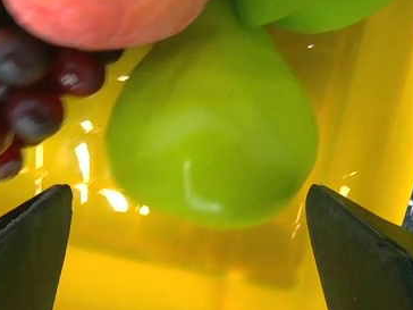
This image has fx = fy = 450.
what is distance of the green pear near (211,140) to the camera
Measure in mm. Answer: 131 mm.
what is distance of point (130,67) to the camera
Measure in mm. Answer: 196 mm.
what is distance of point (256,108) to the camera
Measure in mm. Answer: 133 mm.
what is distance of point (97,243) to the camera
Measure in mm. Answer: 226 mm.
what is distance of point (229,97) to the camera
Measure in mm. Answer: 132 mm.
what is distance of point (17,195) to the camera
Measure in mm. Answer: 223 mm.
